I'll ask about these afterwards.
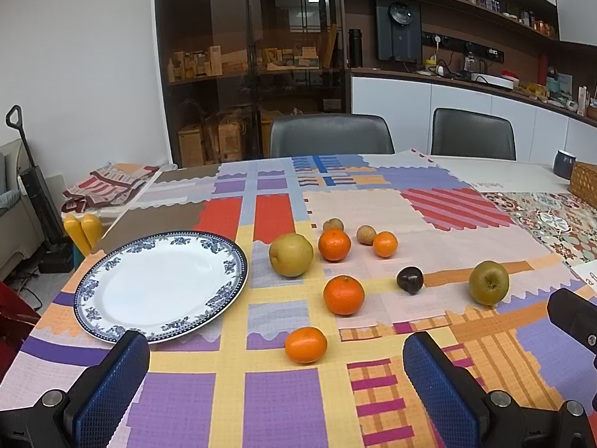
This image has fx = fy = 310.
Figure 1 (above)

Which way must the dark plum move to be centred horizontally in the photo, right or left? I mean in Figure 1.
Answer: left
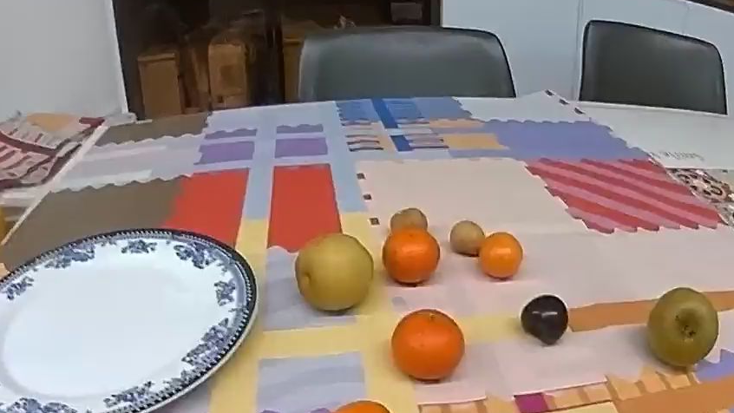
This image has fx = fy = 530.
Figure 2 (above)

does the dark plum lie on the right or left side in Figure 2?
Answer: right
